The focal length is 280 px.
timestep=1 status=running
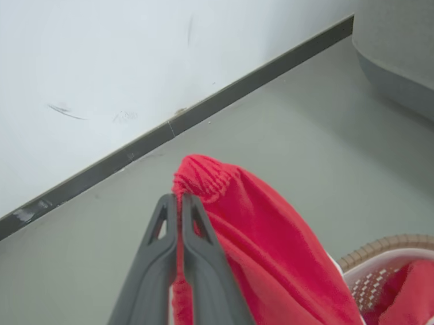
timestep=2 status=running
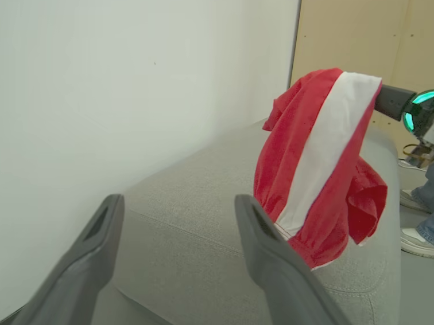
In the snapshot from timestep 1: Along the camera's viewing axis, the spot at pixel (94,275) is 0.456m out.
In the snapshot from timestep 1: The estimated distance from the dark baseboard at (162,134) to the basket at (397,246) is 0.484m.
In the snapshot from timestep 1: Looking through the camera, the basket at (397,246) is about 0.247m away.
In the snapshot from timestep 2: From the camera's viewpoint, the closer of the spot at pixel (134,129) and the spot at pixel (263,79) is the spot at pixel (134,129).
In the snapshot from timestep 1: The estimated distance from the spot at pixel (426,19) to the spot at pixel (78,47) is 0.486m.
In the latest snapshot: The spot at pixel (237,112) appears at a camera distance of 1.414m.
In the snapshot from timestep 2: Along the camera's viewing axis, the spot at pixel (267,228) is 0.092m out.
